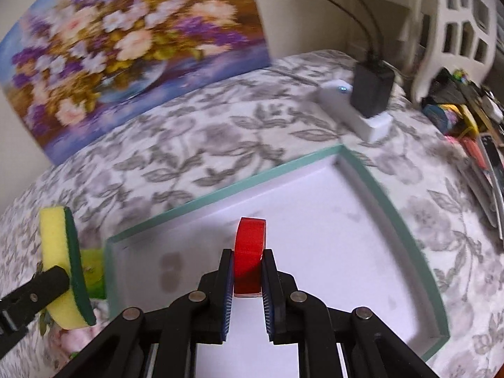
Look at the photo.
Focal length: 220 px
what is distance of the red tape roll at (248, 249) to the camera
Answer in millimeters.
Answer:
113
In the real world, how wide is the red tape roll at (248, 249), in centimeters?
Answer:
1.6
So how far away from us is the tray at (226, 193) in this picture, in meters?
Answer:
0.218
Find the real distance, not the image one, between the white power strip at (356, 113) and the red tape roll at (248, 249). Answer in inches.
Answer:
9.2
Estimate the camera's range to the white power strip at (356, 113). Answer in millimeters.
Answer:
237
